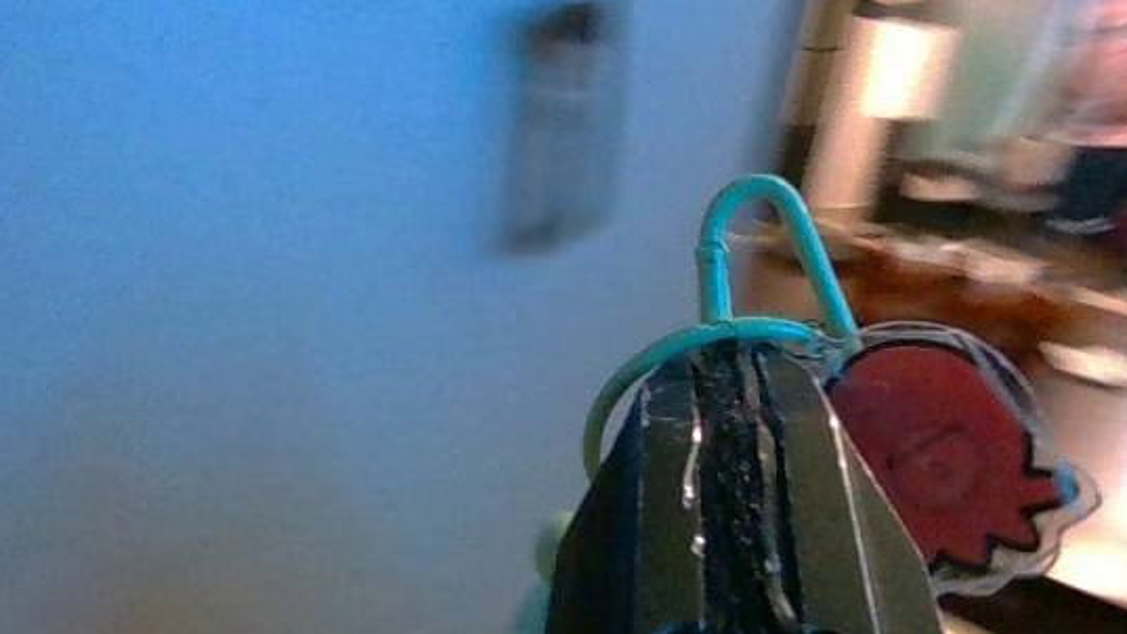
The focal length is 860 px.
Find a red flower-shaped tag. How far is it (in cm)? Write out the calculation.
Position in the image: (941, 454)
Opposite edges: (893, 321), (1034, 574)
Apparent span = √((1034 − 893)² + (574 − 321)²) = 290 px
Actual span ≈ 3.5 cm
Distance = focal length × actual span ÷ apparent span = 860 × 3.5 ÷ 290 = 10.4 cm
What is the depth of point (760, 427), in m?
0.08
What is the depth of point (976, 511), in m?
0.11
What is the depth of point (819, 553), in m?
0.07
